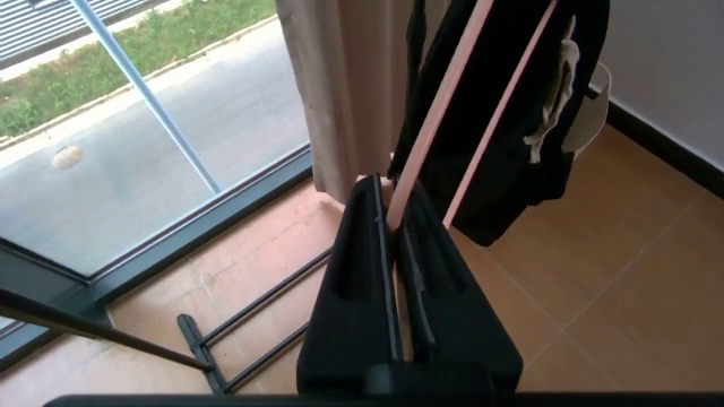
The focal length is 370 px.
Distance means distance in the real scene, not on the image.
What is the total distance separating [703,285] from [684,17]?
2.789 feet

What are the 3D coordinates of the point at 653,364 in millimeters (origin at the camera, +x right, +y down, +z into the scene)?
(860, 468, 1064)

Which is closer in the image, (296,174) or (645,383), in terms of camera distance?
(645,383)

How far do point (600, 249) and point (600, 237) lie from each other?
0.147 feet

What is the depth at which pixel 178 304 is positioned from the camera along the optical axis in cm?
124.5

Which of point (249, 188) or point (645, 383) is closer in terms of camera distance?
point (645, 383)

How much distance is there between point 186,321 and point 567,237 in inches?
52.09

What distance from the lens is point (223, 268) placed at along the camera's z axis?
1.306 metres

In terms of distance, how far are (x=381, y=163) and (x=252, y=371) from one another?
2.571 feet

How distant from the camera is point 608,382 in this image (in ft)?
3.441

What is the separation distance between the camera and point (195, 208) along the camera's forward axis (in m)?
1.380

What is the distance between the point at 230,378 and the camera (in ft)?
3.649

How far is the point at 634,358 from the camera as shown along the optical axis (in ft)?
3.524

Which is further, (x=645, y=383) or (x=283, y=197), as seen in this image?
(x=283, y=197)

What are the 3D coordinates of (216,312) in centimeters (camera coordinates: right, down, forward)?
(-46.7, 36.1, 122.3)

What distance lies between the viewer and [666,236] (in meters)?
1.267

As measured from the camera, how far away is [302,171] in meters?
1.443

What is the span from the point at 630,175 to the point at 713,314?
54.1 cm

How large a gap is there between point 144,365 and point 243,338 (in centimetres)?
31.2

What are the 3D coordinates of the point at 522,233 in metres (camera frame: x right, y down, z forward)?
(0.587, 0.106, 1.317)

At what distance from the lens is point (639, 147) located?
1491 mm
